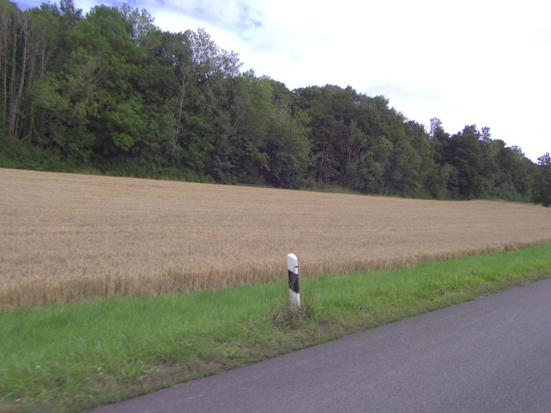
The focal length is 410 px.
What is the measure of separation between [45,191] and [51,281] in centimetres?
2187

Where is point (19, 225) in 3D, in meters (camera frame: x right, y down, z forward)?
(-9.21, 0.66, 14.71)

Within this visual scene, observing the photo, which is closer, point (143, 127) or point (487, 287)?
point (487, 287)

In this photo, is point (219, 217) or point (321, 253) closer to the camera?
point (321, 253)

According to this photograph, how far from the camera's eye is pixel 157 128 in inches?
2513

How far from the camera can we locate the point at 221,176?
72190 millimetres

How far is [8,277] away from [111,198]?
69.1 ft

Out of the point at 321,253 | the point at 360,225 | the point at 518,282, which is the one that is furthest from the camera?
the point at 360,225

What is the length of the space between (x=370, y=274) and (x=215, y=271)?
532 centimetres

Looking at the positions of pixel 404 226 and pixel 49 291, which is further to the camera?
pixel 404 226

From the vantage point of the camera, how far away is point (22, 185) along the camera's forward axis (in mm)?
30240

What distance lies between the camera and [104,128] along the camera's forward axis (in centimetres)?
5954

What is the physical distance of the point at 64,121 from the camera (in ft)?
190

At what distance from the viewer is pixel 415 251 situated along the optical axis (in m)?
19.1

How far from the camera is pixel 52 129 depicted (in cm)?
5535

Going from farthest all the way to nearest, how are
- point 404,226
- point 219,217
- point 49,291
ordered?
1. point 404,226
2. point 219,217
3. point 49,291

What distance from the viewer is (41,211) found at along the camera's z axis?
1837cm

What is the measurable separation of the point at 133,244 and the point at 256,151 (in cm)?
6228

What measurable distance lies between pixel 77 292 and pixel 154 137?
186 feet

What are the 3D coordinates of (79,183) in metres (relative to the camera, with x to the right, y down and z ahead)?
(-17.67, -1.96, 37.17)

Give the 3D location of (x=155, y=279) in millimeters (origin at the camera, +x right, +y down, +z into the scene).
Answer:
(-3001, 1766, 10237)

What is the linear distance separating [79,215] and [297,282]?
12.3 m

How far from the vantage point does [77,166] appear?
5720 centimetres
